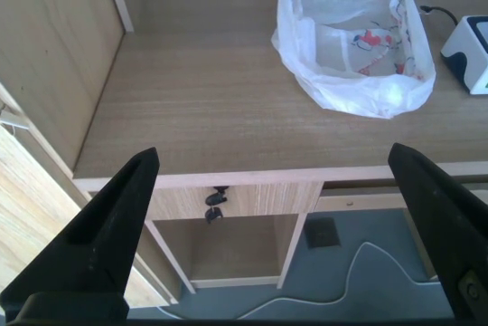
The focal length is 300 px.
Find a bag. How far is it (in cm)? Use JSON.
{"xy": [359, 54], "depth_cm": 49.0}
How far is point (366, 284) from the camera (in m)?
0.98
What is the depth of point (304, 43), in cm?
44.3
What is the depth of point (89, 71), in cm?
40.9
